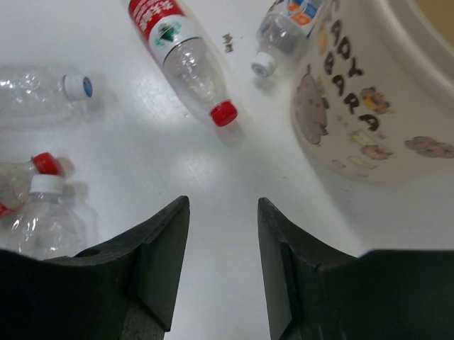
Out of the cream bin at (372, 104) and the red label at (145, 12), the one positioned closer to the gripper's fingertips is the cream bin.
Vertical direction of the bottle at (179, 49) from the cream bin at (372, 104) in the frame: up
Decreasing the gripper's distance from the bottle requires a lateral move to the left.
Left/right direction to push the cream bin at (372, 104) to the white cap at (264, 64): left.
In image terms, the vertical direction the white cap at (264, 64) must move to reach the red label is up.
